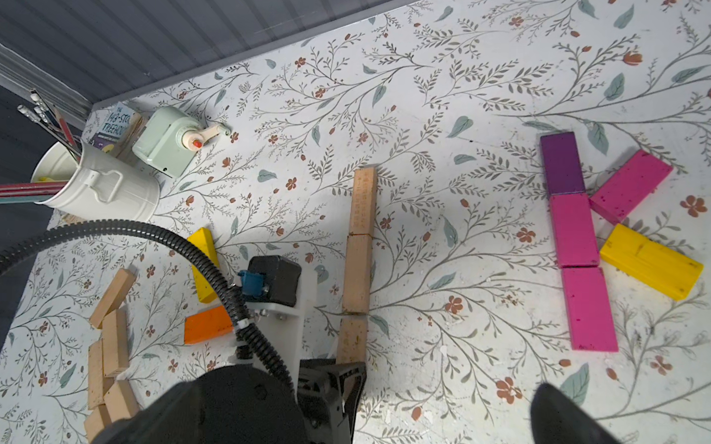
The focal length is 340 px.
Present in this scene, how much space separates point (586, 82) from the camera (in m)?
0.335

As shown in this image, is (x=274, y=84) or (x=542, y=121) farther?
(x=274, y=84)

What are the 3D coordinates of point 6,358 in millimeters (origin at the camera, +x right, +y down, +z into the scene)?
(-539, 197, 544)

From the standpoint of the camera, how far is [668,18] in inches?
12.71

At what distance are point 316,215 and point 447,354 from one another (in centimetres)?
20.7

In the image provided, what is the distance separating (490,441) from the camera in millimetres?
273

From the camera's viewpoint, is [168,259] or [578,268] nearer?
[578,268]

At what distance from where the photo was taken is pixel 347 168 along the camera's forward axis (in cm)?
41.7

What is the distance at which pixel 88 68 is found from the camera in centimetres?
65.6

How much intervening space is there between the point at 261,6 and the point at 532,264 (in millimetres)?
509

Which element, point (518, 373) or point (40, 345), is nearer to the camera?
point (518, 373)

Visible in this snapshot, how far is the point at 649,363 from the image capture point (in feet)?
0.818

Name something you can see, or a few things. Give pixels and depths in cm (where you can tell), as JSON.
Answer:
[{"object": "building blocks", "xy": [358, 272], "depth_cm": 35.0}, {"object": "orange plank", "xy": [208, 325], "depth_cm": 40.0}, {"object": "yellow plank", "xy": [202, 238]}]

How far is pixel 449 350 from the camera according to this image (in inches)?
12.05

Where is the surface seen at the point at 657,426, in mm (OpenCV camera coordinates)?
(217, 137, 237)

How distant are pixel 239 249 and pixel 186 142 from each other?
0.178 m

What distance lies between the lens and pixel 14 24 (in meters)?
0.580

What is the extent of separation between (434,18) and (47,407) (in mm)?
719
